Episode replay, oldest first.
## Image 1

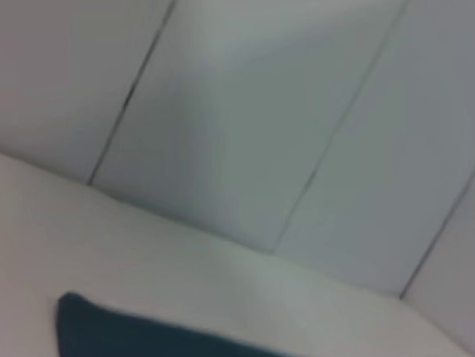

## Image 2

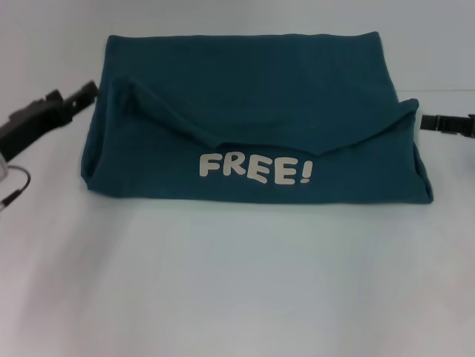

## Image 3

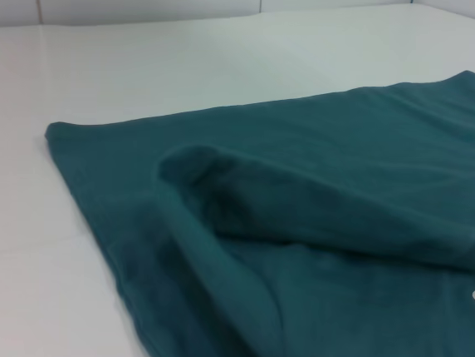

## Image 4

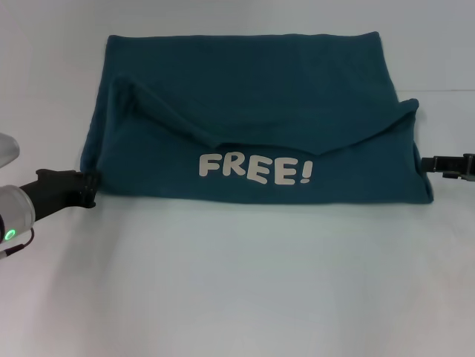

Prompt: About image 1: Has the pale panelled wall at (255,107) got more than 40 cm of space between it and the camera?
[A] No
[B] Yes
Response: [B] Yes

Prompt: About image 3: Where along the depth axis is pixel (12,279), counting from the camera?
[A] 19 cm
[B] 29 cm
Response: [B] 29 cm

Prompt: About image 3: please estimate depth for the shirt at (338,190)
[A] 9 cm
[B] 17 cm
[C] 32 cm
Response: [C] 32 cm

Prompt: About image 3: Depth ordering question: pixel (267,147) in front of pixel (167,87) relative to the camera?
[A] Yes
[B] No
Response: [A] Yes

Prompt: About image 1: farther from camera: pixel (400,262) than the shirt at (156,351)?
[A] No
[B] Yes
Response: [B] Yes

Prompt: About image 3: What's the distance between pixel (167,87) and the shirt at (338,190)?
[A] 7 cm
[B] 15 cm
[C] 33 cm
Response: [C] 33 cm

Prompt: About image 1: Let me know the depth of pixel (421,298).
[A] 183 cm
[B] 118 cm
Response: [B] 118 cm

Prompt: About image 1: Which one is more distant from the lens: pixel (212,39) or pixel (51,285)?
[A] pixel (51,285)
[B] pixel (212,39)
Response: [B] pixel (212,39)

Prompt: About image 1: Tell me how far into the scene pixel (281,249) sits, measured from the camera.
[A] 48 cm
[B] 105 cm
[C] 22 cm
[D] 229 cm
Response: [B] 105 cm

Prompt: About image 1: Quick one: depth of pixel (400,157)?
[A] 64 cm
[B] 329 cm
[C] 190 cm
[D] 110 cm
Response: [D] 110 cm

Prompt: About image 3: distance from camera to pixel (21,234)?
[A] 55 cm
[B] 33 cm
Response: [B] 33 cm

